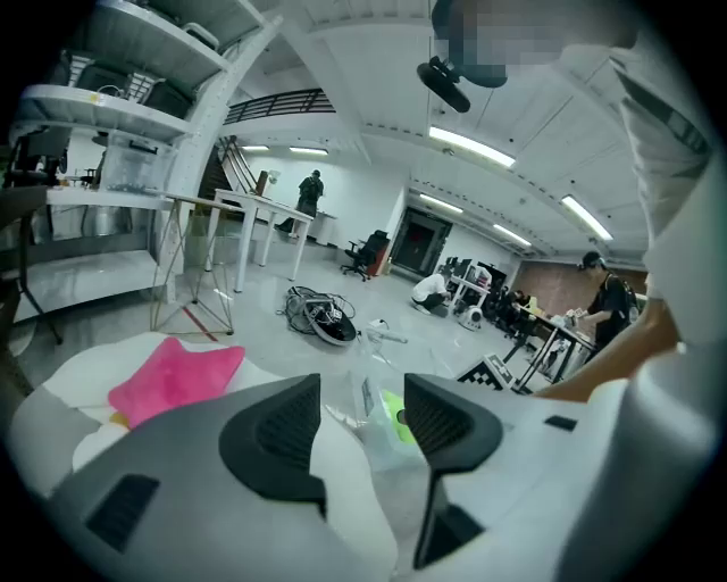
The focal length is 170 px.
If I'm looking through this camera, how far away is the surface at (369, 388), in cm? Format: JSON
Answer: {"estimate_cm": 61.3}
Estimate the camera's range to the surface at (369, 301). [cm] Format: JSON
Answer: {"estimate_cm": 234.6}
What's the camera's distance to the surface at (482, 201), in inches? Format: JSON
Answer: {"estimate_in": 152.3}
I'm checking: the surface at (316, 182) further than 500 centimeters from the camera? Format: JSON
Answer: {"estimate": false}
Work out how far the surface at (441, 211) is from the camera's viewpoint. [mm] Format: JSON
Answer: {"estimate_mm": 5568}
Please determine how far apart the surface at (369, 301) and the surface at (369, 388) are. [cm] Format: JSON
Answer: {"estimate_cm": 175.2}
